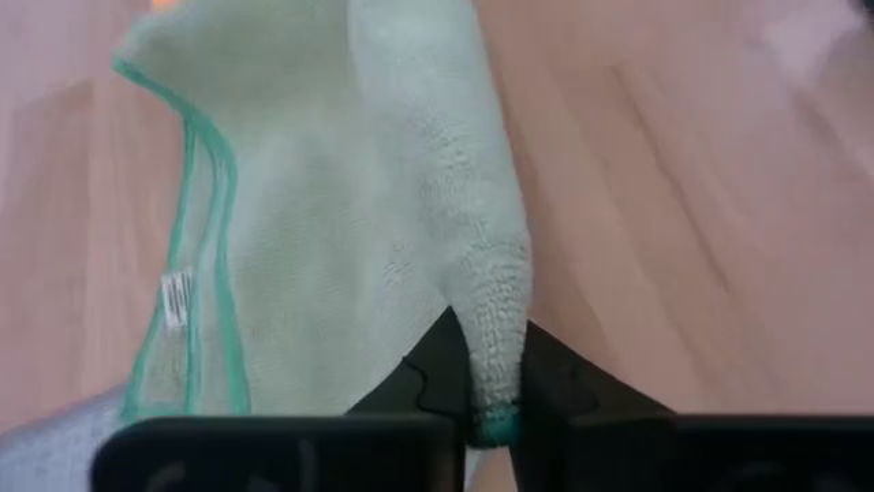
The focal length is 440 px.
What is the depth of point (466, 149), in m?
0.111
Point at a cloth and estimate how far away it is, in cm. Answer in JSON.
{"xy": [350, 230], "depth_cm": 18.2}
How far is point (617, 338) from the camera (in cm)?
16.1
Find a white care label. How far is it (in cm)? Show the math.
Location: (178, 279)
Edge pixels: (176, 272), (176, 328)
Apparent size = 328 - 272 = 56 px
True size ~ 2.5 cm
Depth = focal length * true size / apparent size = 440 * 2.5 / 56 = 19.6 cm
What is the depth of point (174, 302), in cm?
18.7
